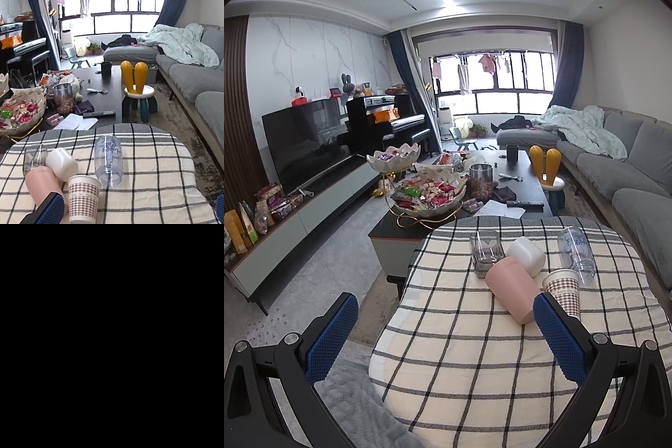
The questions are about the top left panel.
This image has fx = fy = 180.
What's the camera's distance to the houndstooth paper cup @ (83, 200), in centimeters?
31.4cm.
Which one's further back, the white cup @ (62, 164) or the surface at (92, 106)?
The surface at (92, 106).
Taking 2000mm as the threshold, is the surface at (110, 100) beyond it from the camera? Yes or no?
No.
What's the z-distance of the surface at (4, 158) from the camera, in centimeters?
The surface at (4, 158) sits about 52.2cm away.
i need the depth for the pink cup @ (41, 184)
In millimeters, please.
Close to 346mm.
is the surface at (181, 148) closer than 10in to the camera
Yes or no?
No.
